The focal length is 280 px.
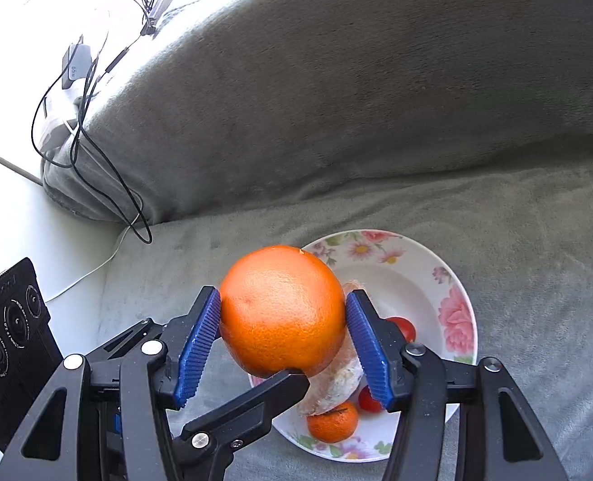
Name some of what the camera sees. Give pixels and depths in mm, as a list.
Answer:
- flowered plate (414, 267): 182 mm
- orange (282, 309): 111 mm

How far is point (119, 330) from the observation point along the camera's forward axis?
0.375m

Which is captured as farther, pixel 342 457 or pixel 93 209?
pixel 93 209

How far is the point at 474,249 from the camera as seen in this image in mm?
183

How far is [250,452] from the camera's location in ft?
0.685

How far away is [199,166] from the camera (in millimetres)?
272

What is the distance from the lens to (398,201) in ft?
0.743

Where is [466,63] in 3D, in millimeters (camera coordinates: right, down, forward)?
(107, -105, 121)

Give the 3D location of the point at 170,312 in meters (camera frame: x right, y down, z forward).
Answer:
(-0.162, 0.095, 0.327)

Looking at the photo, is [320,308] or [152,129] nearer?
[320,308]

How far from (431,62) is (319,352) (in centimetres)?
17.1

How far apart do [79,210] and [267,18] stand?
1.546ft

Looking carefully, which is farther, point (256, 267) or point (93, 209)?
point (93, 209)

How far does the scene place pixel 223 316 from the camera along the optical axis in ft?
0.393

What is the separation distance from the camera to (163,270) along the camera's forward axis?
0.359 m

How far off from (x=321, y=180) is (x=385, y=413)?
0.723 feet

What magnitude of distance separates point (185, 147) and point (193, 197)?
11.2 centimetres

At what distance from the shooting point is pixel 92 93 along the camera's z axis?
22.1cm
